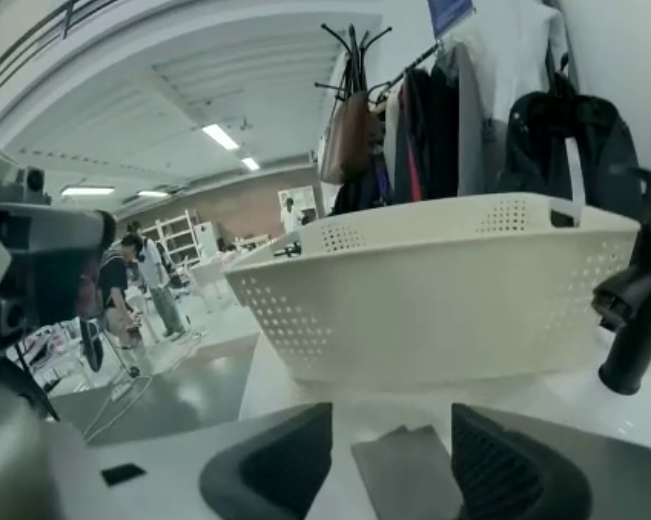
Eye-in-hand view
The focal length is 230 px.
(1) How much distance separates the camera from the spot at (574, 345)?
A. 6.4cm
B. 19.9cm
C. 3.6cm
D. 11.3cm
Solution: D
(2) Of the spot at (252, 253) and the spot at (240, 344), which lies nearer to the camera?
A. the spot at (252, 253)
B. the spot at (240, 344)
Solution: A
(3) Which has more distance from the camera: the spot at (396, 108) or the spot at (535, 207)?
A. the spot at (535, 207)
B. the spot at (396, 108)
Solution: B
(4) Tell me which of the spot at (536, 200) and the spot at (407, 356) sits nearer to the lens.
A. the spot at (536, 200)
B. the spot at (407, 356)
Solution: B
